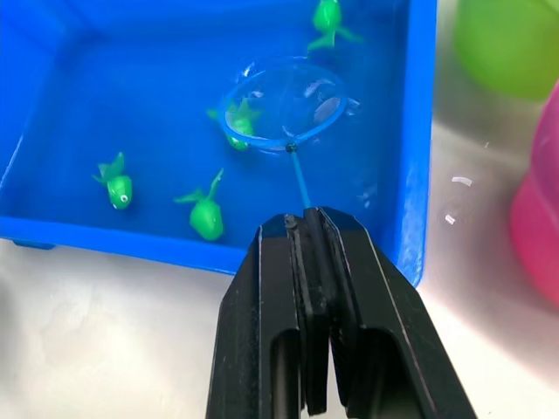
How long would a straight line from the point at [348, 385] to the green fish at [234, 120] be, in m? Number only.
0.159
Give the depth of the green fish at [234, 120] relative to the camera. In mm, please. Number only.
194
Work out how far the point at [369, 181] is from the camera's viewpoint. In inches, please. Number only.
7.1
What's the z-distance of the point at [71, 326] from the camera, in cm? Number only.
22.3
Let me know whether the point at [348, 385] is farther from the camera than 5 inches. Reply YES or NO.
NO.
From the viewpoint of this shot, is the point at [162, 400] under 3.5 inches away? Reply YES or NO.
NO.
